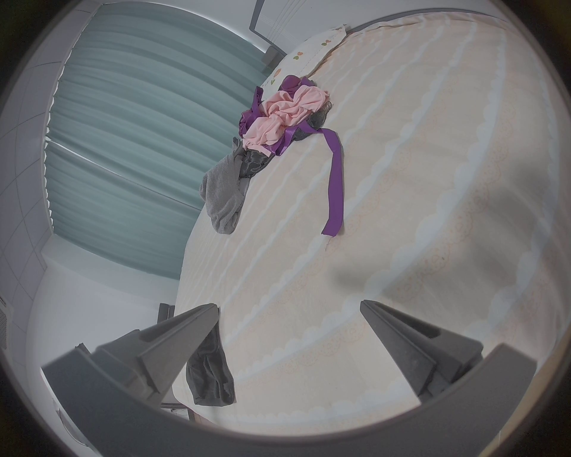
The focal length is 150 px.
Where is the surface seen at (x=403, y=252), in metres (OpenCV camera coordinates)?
(0.092, 0.018, 0.101)

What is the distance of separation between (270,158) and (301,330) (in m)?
0.373

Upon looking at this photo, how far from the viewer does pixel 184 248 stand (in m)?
1.957

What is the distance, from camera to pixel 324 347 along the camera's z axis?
0.120 meters

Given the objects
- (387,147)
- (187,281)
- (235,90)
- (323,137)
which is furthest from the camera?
(235,90)

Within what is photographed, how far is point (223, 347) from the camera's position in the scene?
255 millimetres

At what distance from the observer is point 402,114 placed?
0.415 ft

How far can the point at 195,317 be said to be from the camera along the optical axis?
6.6 cm

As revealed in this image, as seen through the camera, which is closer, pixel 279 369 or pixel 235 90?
pixel 279 369

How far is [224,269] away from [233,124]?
1.417 metres

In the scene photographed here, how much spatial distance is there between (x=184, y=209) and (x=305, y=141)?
1.797 m

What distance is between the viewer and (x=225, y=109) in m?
1.121

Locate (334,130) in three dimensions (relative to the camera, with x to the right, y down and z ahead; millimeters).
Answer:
(78, -155, 213)

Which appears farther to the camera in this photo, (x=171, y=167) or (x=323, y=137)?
(x=171, y=167)

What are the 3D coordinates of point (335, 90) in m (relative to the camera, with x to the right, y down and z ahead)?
(0.108, -0.299, 0.254)

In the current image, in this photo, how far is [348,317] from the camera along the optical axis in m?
0.116

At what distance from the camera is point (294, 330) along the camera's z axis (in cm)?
15.2

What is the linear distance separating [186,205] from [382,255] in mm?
1926

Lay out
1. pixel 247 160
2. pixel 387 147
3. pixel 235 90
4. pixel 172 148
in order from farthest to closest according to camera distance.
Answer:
pixel 172 148 → pixel 235 90 → pixel 247 160 → pixel 387 147

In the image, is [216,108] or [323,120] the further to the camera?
[216,108]

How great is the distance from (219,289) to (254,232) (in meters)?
0.188

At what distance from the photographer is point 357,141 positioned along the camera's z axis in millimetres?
170

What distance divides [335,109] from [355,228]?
0.236m
